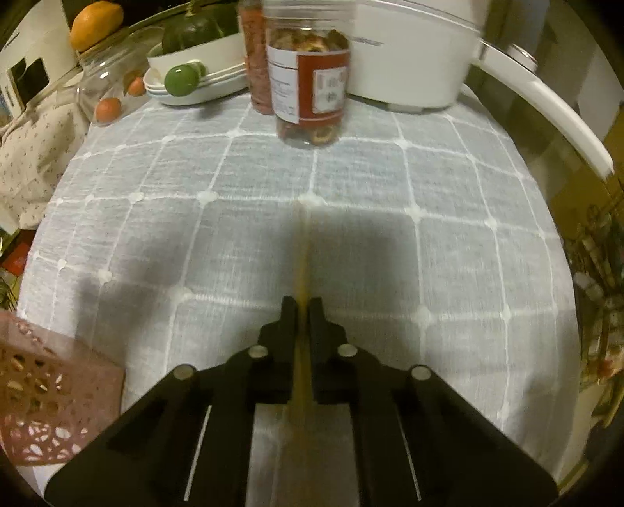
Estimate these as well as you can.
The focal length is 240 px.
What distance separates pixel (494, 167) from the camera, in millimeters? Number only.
168

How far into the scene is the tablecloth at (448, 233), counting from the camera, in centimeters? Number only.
14.1

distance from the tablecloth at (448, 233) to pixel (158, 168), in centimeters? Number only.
23.3

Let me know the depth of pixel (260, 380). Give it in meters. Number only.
0.069

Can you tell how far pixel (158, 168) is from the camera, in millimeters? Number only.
173

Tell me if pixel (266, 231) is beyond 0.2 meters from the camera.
No

